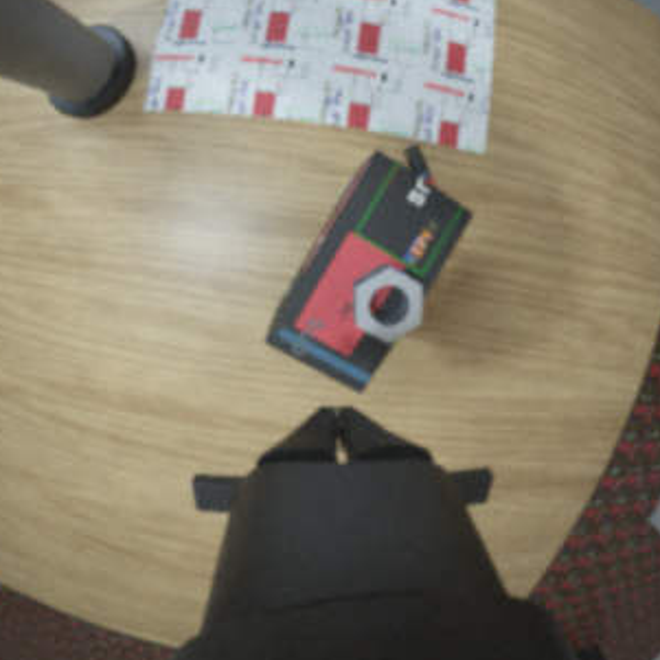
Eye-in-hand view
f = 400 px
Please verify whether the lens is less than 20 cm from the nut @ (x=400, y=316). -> No.
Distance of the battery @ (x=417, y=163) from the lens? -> About 29.7 cm.
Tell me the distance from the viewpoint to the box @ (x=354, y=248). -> About 23.9 cm.
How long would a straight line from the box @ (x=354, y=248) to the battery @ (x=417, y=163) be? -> About 11.6 cm.
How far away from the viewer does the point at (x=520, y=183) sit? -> About 31.7 cm.
